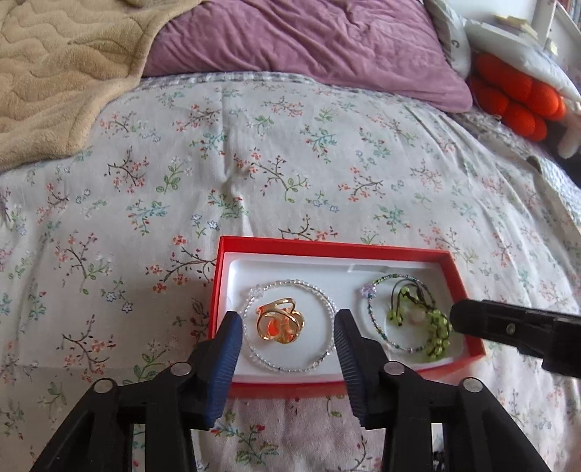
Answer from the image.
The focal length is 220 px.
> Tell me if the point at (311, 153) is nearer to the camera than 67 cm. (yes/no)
yes
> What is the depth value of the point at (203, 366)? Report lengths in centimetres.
7.7 cm
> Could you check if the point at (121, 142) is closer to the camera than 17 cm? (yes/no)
no
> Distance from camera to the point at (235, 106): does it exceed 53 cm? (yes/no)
no
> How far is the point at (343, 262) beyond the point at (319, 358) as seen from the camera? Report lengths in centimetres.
3.9 cm
